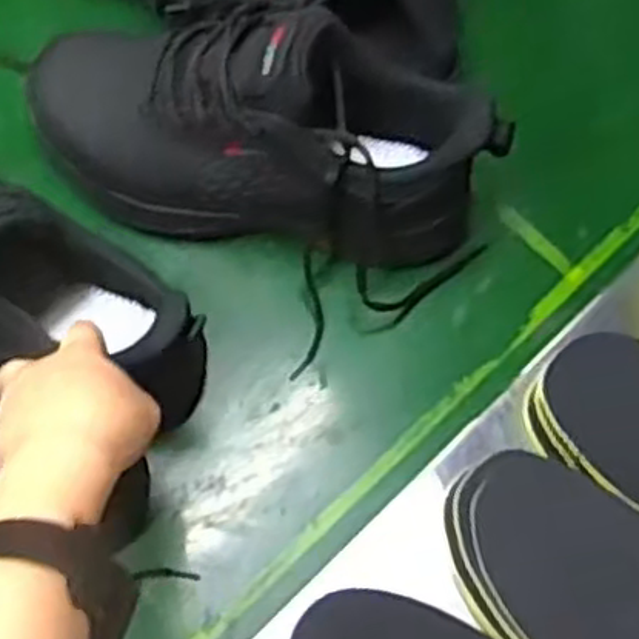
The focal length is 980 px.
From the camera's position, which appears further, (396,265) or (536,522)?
(396,265)

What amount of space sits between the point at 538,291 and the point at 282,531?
8.96 inches

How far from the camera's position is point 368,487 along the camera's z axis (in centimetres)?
58.2

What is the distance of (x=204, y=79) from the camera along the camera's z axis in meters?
0.566

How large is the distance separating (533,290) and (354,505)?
18.6cm

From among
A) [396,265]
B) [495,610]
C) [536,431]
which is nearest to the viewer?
[495,610]

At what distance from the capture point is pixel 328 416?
597 mm

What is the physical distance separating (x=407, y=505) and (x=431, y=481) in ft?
0.067

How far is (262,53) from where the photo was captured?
1.819 ft

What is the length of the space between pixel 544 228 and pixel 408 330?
111 millimetres

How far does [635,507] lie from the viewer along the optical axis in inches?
21.16

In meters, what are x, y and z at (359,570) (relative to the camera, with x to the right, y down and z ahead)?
(0.024, 0.144, 0.557)

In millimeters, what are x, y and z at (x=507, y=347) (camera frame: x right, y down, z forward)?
(117, 19, 637)

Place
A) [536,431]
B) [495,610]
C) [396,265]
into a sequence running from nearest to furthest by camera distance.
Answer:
[495,610] → [536,431] → [396,265]

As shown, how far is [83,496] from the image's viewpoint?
38.3 centimetres

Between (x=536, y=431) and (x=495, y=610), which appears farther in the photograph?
(x=536, y=431)

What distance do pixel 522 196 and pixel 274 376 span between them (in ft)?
0.644

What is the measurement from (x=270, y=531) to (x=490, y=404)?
15.0 cm

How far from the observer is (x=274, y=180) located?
579mm

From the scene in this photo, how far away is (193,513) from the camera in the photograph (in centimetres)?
58.1

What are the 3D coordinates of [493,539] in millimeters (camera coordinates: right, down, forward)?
(94, 119, 530)

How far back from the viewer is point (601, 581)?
515 millimetres

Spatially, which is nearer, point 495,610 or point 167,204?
point 495,610
